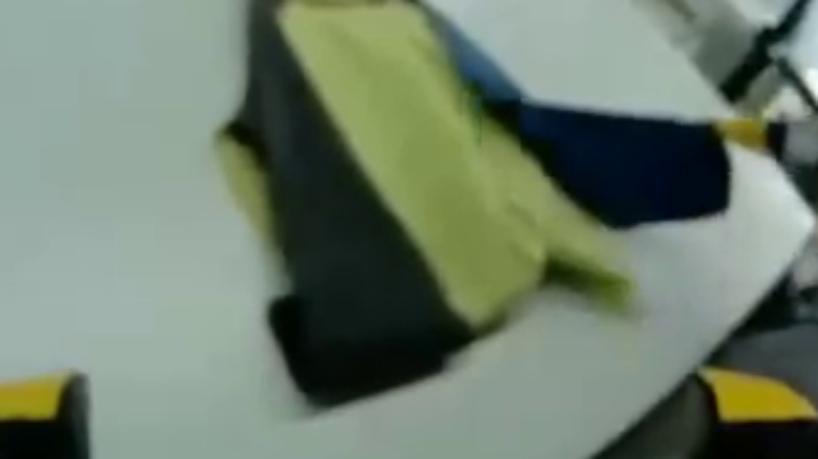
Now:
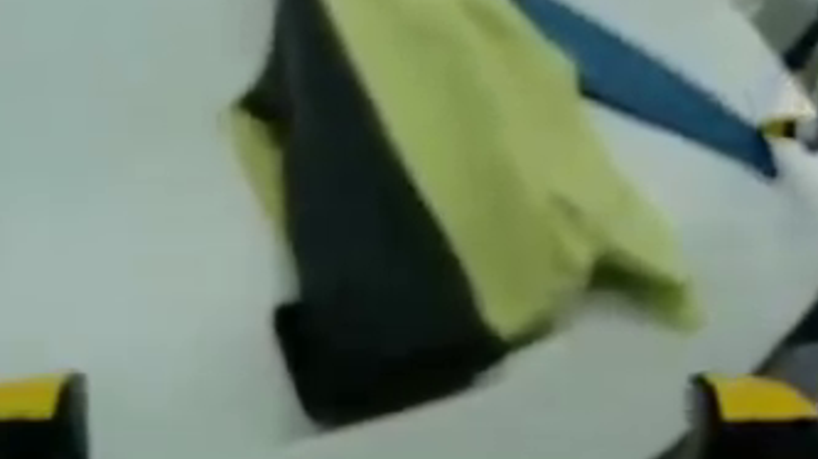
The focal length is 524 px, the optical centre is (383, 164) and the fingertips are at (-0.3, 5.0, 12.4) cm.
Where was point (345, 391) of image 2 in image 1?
[334, 376]
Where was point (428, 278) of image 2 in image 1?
[401, 276]
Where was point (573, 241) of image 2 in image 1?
[527, 243]
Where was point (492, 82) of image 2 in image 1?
[447, 111]
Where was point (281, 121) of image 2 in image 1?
[262, 146]
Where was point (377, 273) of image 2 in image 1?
[356, 272]
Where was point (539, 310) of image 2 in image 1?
[499, 303]
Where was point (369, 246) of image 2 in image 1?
[348, 249]
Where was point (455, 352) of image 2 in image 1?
[428, 340]
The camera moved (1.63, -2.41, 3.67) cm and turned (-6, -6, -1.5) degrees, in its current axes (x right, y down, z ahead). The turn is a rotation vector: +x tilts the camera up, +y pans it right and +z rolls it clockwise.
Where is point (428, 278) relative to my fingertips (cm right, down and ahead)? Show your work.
Match in image 1: (401, 276)
Lens distortion: small
Without the rotation = (401, 276) rotated by (6, 6, 1.5) degrees = (453, 222)
Parallax in y = 222 − 278 = -56 px
Pixels from centre = 222 − 164 = 58 px
Depth = (focal length × move down − pixels from centre × move ahead) / parallax = (524 × (-2.41) − 58 × 3.67) / (-56) = (-1262.84 − 212.86) / (-56) = -1475.7 / (-56) = 26.4 cm
Right of the camera = (x − centre x) × depth / focal length = (428 − 383) × 26.4 / 524 = 2.3 cm
Down from the camera = (y − centre y) × depth / focal length = (278 − 164) × 26.4 / 524 = 5.7 cm
From the fingertips = (right, down, depth) − fingertips = (2.3, 5.7, 26.4) − (-0.3, 5.0, 12.4) = (2.6, 0.7, 14.0) cm
Is that point where the fingertips would close? no
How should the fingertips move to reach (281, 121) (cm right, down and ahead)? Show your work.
Match in image 1: (262, 146)
Lens distortion: small
Without the rotation = (262, 146) rotated by (6, 6, 1.5) degrees = (319, 89)
Parallax in x = 319 − 281 = 38 px
Pixels from centre = 319 − 383 = -64 px
Depth = (focal length × move right − pixels from centre × move ahead) / parallax = (524 × 1.63 − (-64) × 3.67) / 38 = (854.12 − (-234.88)) / 38 = 1089 / 38 = 28.7 cm
Right of the camera = (x − centre x) × depth / focal length = (281 − 383) × 28.7 / 524 = -5.6 cm
Down from the camera = (y − centre y) × depth / focal length = (121 − 164) × 28.7 / 524 = -2.4 cm
From the fingertips = (right, down, depth) − fingertips = (-5.6, -2.4, 28.7) − (-0.3, 5.0, 12.4) = (-5.3, -7.4, 16.3) cm
Is that point where the fingertips would close? no
